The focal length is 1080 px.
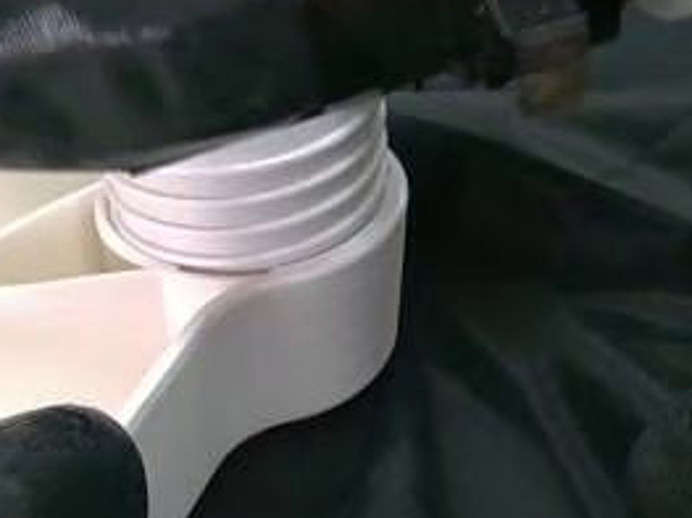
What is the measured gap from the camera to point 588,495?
6.43 inches

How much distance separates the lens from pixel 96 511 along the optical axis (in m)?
0.086

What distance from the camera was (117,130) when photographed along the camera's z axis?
0.367 ft

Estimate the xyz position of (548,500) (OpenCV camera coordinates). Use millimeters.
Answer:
(31, 37, 163)

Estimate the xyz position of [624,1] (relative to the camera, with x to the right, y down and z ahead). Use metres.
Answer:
(0.034, -0.031, 0.138)

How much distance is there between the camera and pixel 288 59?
0.109m

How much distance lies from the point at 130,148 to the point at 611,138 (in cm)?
14.8

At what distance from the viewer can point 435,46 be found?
114 mm

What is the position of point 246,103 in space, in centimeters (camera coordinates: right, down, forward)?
(-1.0, -1.6, 11.1)

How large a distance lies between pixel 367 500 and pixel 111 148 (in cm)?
7.7

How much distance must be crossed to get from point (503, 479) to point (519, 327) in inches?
1.41

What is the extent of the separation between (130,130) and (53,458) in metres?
0.040

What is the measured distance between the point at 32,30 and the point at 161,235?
0.169ft

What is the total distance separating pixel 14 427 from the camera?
0.089m

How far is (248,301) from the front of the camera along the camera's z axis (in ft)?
0.515

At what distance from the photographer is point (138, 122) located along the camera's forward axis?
0.111m

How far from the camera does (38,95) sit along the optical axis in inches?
4.29
